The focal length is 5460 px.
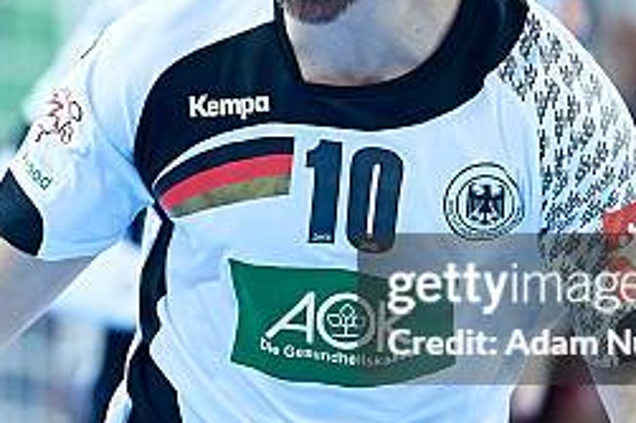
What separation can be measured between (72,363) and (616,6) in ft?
11.8

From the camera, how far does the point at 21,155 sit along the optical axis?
7962 mm

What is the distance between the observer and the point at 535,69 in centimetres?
763

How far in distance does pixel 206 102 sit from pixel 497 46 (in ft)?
1.38

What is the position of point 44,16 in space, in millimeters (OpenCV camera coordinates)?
(-718, -512, 14312)

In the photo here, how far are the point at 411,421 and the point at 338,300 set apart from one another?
22 cm

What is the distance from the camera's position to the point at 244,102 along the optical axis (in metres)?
7.67

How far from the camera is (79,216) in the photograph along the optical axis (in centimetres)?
784

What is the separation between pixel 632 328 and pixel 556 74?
1.27 feet

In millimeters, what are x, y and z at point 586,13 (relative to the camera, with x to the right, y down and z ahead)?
(499, -367, 10155)

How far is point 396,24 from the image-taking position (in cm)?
763

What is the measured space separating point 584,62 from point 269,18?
0.45 meters

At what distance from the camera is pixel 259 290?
7729 millimetres

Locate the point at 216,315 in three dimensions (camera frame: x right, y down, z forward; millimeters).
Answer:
(-145, 149, 7826)

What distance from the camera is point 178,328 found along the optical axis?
799 cm

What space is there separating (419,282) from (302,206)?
0.23 m

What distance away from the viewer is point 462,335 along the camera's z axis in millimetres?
7891

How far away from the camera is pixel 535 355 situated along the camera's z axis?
843cm
